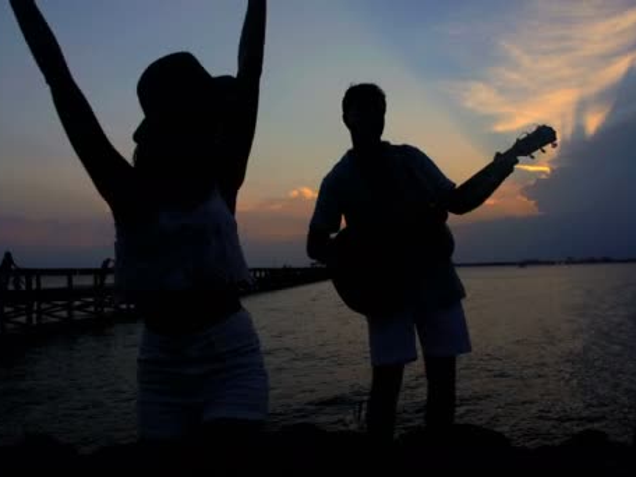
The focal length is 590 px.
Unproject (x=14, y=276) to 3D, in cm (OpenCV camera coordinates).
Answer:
(-1180, 149, 2287)

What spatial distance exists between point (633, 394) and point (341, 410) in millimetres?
5199

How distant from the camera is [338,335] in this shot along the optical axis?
19363 millimetres

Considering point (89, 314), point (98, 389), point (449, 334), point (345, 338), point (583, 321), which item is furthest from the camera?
point (89, 314)

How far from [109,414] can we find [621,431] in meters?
7.08

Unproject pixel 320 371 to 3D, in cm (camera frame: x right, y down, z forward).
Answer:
(4, 280, 1236)

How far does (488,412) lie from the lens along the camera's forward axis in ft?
27.8

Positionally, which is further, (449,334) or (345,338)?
(345,338)

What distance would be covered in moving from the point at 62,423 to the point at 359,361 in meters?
6.92

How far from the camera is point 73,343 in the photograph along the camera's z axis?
18.5 m

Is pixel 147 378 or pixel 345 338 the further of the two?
pixel 345 338

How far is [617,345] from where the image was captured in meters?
16.5

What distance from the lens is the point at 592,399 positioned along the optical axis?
9459mm

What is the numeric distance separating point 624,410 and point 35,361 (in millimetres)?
12964

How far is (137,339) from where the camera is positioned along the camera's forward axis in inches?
763

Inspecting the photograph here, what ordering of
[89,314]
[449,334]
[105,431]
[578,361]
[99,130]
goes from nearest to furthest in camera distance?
[99,130]
[449,334]
[105,431]
[578,361]
[89,314]

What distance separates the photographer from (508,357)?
13.8 meters

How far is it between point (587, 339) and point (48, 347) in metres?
16.1

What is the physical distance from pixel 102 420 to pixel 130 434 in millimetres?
1057

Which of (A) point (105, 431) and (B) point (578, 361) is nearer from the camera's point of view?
(A) point (105, 431)

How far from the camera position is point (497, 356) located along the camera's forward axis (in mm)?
14107

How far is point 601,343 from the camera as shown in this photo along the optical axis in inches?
657

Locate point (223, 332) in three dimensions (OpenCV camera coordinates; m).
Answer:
(-0.24, 0.24, 1.48)
